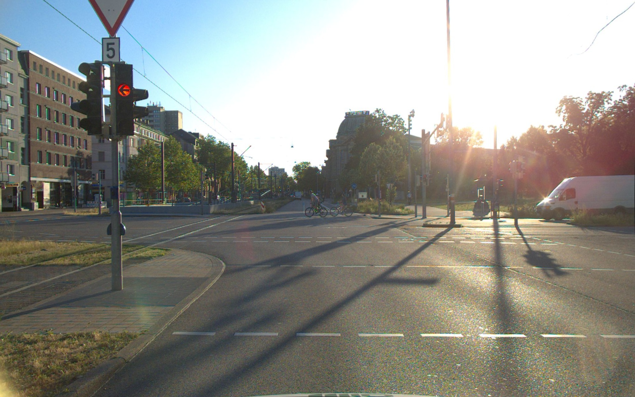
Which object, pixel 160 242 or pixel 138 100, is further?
pixel 160 242

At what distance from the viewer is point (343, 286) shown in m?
9.05

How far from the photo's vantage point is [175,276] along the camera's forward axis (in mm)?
10180

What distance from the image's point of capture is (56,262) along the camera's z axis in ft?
41.7

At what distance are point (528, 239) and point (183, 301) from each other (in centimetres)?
1487

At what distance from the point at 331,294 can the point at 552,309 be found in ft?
10.5

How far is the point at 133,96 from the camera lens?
331 inches

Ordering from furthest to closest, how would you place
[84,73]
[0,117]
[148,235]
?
[0,117], [148,235], [84,73]

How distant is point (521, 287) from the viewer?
921cm

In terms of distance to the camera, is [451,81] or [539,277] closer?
[539,277]

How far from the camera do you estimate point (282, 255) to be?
13.7 m

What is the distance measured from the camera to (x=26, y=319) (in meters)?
6.66

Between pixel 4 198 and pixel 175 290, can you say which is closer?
pixel 175 290

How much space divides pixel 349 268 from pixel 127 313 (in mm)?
5597

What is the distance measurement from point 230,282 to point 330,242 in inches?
334

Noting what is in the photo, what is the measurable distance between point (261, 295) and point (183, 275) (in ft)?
8.35

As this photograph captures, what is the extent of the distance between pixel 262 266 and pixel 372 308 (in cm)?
484

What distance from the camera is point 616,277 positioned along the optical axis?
10581 mm

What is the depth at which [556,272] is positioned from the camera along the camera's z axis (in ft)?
36.3

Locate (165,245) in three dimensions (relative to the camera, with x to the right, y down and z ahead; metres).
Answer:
(-4.98, 1.53, 16.92)

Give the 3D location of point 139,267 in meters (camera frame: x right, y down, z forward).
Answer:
(-3.94, 1.47, 11.45)

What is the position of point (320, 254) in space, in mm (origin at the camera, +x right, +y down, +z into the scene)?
(-60, 1478, 13902)

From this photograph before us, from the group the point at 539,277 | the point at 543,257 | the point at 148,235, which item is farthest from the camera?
the point at 148,235
